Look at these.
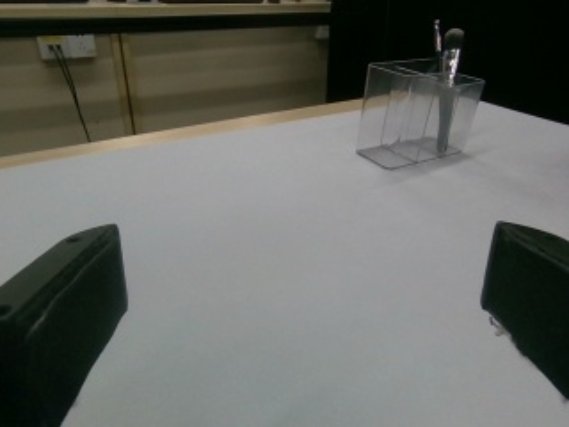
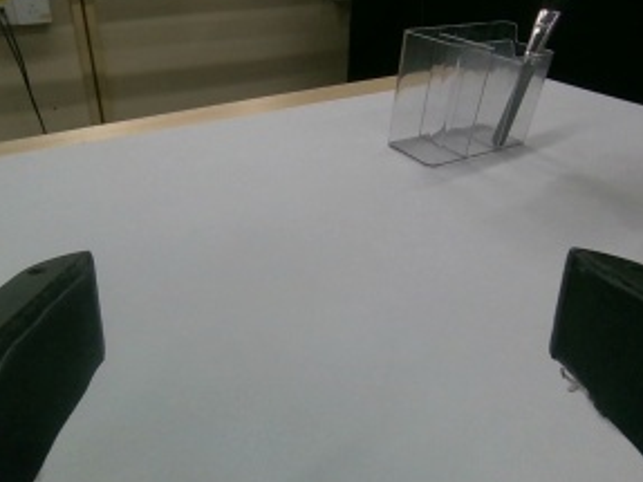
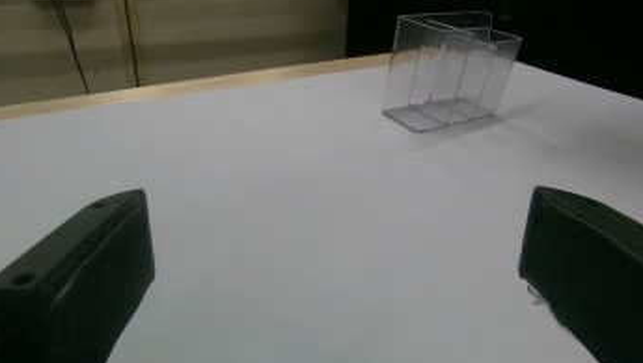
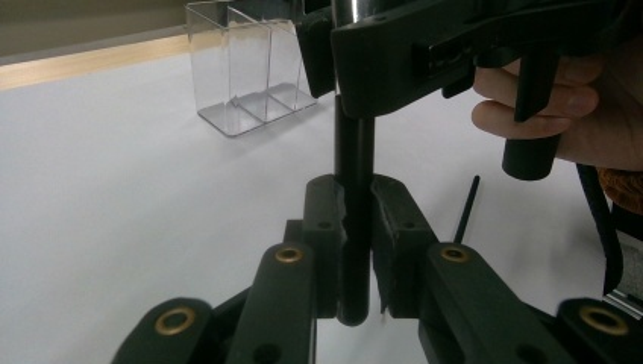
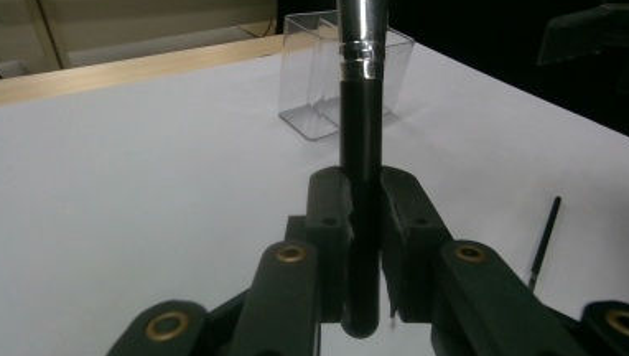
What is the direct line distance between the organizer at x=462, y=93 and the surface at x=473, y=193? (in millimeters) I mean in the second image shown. 81 mm.
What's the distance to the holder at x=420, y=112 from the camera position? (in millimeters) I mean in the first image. 403 mm.
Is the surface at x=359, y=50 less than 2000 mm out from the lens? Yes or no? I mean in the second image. Yes.
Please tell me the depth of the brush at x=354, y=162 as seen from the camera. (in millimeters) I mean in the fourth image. 85 mm.
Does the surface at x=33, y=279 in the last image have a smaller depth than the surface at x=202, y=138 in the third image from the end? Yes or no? Yes.
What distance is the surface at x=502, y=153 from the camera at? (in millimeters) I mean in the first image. 481 mm.
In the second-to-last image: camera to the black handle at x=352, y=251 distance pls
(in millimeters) 90 mm.
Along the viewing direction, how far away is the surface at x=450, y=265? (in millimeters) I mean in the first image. 290 mm.
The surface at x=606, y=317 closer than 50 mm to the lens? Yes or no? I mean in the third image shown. No.
